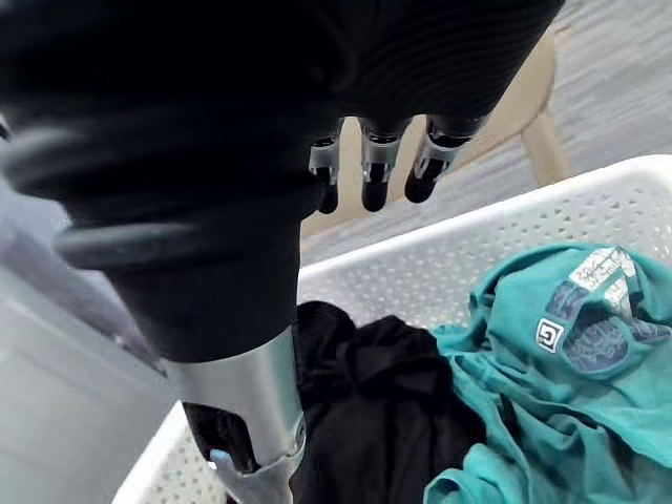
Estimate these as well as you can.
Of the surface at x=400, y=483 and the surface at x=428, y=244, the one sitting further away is the surface at x=428, y=244.
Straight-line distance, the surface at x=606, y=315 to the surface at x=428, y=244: 12.6 cm.
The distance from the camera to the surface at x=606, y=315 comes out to 19.6 cm.
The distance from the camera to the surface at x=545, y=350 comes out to 20.8 cm.
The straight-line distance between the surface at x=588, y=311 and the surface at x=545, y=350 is 3.5 cm.
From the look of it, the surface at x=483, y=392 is 22.7 cm from the camera.
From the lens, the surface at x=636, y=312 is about 19.8 cm away.
